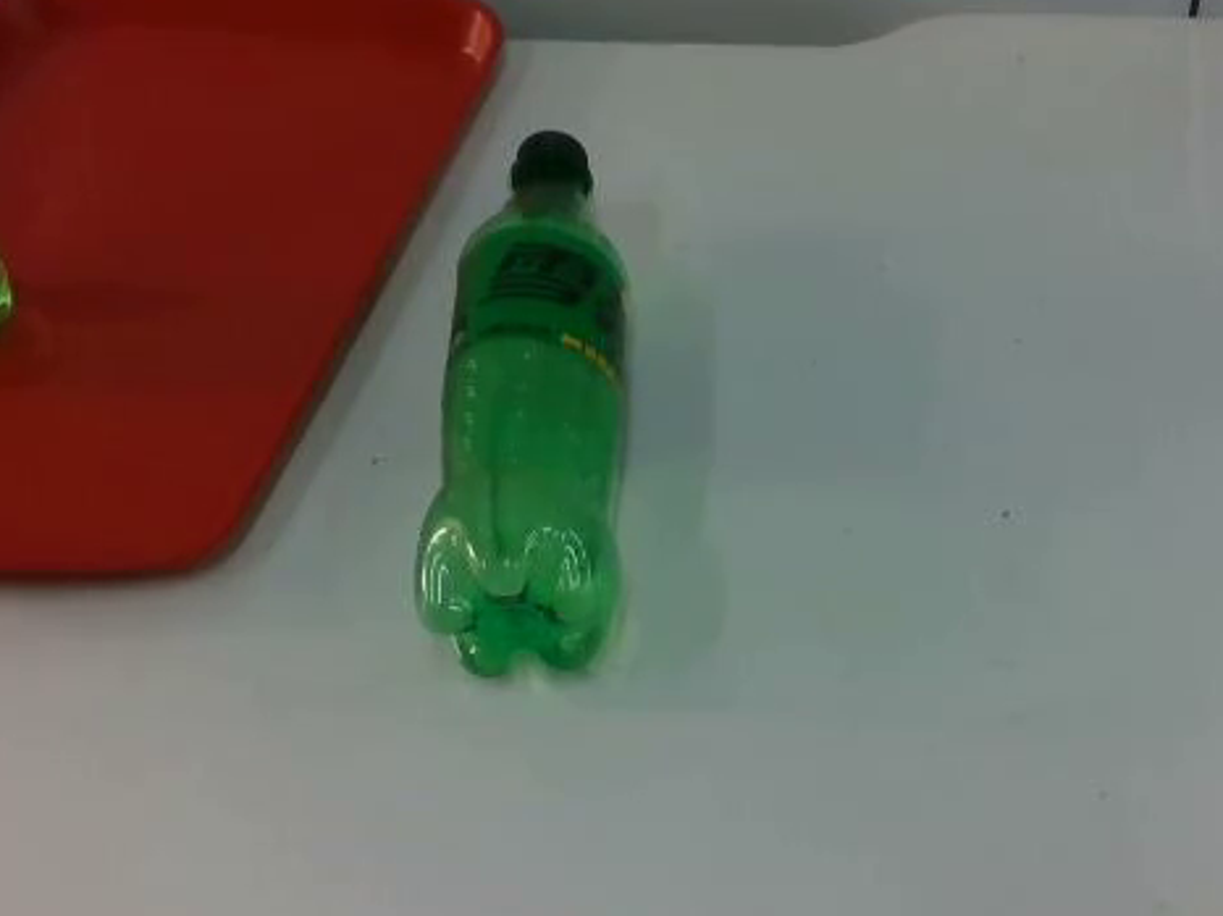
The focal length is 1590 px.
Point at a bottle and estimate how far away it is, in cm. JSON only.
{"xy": [518, 562], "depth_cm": 46.0}
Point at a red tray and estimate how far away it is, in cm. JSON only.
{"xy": [198, 135], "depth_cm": 70.1}
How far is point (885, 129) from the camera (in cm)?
67.5
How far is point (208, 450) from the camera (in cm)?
57.0
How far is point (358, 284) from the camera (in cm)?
62.4
